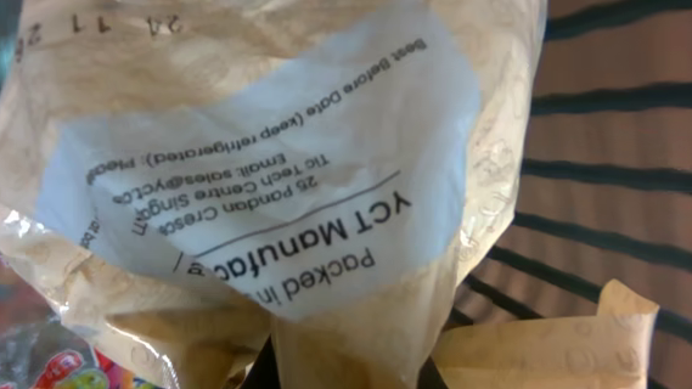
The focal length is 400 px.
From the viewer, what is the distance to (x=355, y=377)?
0.209 feet

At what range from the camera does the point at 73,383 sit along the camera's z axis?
23.3 centimetres

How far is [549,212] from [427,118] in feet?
0.59

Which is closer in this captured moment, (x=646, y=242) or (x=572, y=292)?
(x=646, y=242)

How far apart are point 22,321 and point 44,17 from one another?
0.22 m

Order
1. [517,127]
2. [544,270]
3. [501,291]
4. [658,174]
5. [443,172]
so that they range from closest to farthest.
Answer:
1. [443,172]
2. [517,127]
3. [658,174]
4. [544,270]
5. [501,291]

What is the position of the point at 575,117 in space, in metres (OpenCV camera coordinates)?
(0.111, -0.037, 0.192)

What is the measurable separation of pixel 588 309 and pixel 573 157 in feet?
0.27

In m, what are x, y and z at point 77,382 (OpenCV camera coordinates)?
(-0.163, 0.114, 0.234)

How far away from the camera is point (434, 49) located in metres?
0.07

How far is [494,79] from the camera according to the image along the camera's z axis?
0.293ft

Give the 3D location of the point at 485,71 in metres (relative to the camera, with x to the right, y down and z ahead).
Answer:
(0.031, -0.027, 0.088)

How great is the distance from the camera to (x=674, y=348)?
0.577 ft

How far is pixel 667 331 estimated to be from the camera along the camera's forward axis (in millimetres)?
178

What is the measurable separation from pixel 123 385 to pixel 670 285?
0.984 ft

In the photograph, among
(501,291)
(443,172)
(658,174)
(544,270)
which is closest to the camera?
(443,172)

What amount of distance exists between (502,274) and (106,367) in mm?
256

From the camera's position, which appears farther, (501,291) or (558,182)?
(501,291)

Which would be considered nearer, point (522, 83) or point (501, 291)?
point (522, 83)

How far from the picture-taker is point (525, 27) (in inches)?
3.42

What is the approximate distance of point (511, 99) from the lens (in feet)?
0.31

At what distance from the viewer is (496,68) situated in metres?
0.09

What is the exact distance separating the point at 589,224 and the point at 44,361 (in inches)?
12.38
